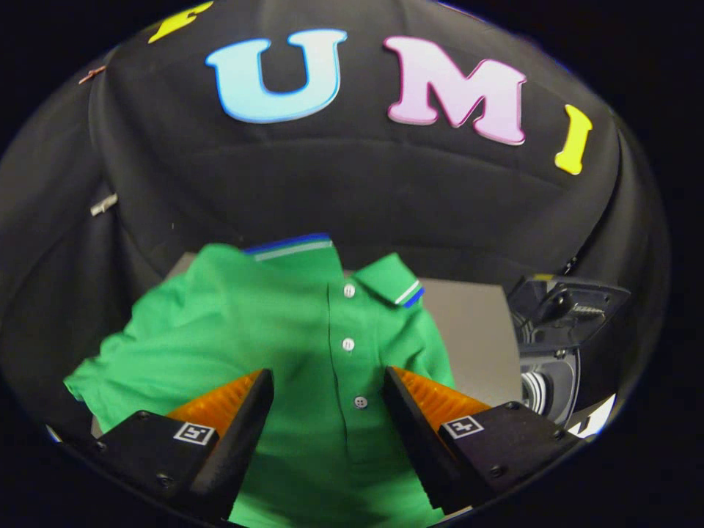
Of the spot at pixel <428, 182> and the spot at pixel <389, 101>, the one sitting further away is the spot at pixel <428, 182>.
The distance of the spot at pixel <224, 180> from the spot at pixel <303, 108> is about 31.0 cm.
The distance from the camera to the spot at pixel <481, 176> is 54.8 cm.
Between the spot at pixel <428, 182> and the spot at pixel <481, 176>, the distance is 15.9 cm.
